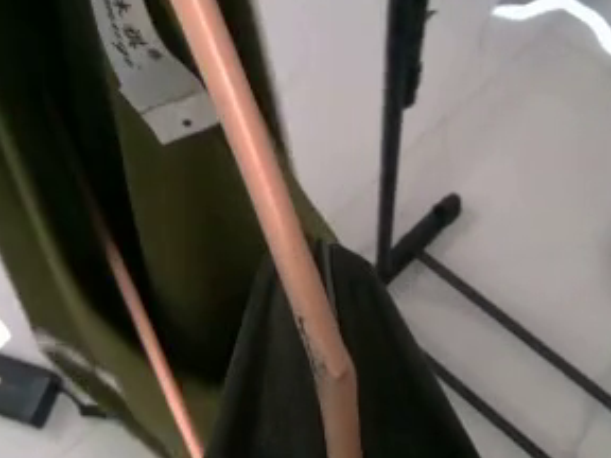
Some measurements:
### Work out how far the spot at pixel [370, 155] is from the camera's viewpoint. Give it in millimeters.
1356 mm.

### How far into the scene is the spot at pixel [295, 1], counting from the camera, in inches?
61.1 in.

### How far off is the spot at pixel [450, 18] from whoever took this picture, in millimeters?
1495 mm.

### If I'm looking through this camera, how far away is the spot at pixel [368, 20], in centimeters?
151.1 cm.

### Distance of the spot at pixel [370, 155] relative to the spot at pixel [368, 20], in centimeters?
33.9 cm.

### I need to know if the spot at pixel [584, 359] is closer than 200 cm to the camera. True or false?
True.

